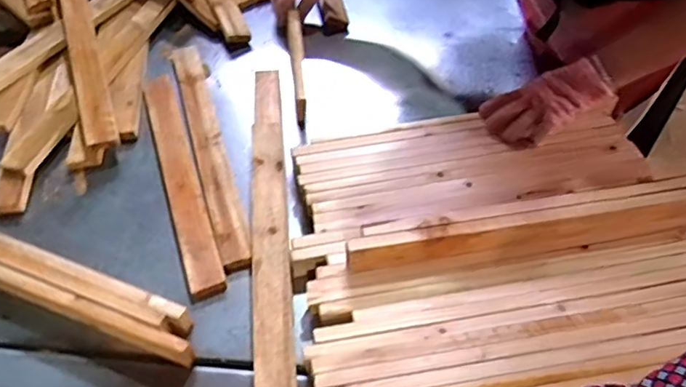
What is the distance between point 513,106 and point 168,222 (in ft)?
1.786

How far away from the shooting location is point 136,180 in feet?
2.688

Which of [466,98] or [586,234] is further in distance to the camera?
[466,98]

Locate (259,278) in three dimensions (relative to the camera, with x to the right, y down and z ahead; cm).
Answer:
(-10.8, 11.1, 68.9)

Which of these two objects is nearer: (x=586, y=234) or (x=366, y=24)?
(x=586, y=234)

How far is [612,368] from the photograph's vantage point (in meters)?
0.605

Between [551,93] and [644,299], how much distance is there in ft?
1.057

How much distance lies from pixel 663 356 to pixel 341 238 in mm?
391

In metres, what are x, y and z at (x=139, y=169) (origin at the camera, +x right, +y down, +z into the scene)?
(-0.320, -0.038, 0.832)

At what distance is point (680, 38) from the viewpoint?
30.31 inches

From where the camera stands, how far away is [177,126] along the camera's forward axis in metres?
0.874

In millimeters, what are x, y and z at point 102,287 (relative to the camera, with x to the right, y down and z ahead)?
(-302, 118, 660)

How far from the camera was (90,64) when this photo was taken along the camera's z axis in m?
0.918

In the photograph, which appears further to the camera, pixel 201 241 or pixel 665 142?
pixel 665 142

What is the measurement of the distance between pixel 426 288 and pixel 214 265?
283mm

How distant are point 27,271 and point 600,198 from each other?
2.413 feet

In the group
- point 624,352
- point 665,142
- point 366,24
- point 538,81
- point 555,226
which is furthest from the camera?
point 665,142

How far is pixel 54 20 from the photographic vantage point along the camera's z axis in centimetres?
99.0

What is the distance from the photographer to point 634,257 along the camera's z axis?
69.3 cm

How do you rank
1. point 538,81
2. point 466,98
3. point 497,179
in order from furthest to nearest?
point 466,98, point 538,81, point 497,179

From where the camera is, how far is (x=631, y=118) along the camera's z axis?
3.197ft

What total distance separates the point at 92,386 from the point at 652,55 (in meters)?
0.900

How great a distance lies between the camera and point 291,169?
825mm
